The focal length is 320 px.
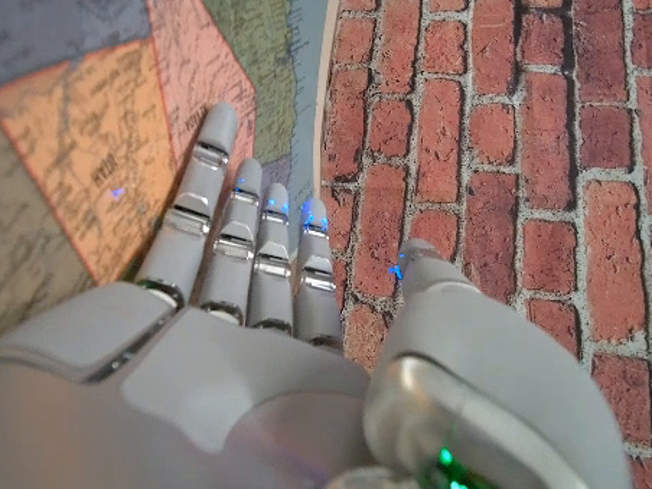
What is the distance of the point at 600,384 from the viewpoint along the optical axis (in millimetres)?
372

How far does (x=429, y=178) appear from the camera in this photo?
0.46 metres

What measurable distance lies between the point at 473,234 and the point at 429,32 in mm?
311

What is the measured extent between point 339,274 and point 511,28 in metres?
0.43

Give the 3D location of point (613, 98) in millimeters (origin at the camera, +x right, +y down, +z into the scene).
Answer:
(376, -176, 455)

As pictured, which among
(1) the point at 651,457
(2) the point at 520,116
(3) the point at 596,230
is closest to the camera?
(1) the point at 651,457

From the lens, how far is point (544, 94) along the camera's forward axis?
469 millimetres

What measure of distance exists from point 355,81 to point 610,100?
1.117 feet

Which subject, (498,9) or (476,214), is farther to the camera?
(498,9)

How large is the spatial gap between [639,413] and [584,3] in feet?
1.66

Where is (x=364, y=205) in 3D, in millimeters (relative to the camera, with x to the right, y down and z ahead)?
(53, -51, 465)

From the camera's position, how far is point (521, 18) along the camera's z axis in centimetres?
50.7

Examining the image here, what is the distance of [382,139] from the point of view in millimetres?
487

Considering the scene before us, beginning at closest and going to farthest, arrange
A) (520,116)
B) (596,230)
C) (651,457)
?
(651,457)
(596,230)
(520,116)

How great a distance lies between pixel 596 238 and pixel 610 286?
0.177 feet

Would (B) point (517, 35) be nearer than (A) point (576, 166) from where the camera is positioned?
No

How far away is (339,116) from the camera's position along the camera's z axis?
0.51m

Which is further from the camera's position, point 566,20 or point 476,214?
point 566,20

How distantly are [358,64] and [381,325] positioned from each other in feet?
1.25

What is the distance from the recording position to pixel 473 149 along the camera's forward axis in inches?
18.22

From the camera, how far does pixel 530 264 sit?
0.41 meters

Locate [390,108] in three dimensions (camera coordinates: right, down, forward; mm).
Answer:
(95, -189, 498)

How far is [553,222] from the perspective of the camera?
42.2 cm
